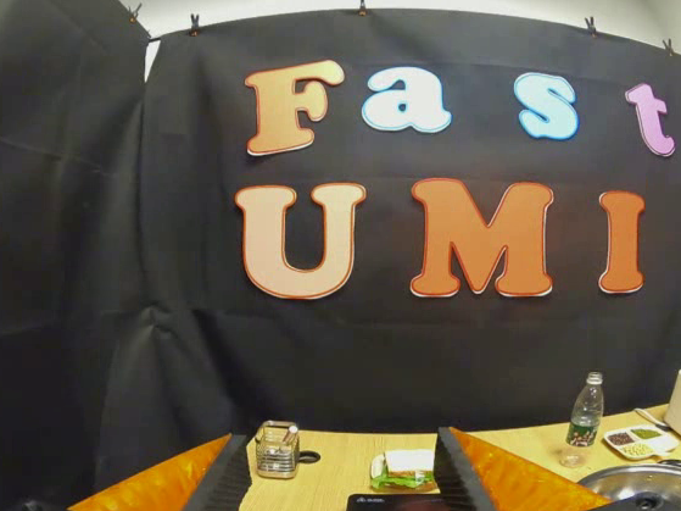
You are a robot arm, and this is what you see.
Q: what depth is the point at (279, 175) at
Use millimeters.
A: 943 millimeters
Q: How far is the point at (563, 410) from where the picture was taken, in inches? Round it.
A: 32 inches
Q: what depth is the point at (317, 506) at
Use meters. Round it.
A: 0.53 meters
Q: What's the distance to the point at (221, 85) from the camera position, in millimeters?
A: 976 millimeters
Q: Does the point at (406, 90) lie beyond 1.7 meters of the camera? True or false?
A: False
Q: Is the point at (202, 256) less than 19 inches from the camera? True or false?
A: False
